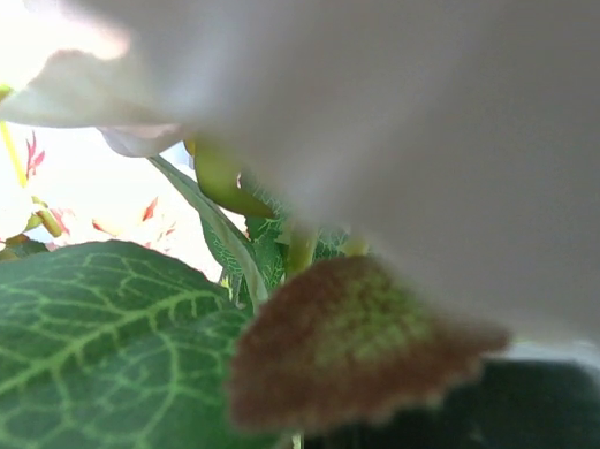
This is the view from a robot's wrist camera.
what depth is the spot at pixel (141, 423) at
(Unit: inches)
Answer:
1.3 inches.
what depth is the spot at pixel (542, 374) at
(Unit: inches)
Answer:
1.4 inches.
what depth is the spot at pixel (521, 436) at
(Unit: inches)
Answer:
1.2 inches.
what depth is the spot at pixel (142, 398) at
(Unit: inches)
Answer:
1.3 inches.
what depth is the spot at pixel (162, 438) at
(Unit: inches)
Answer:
1.3 inches.
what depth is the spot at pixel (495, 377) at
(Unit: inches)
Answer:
1.3 inches.
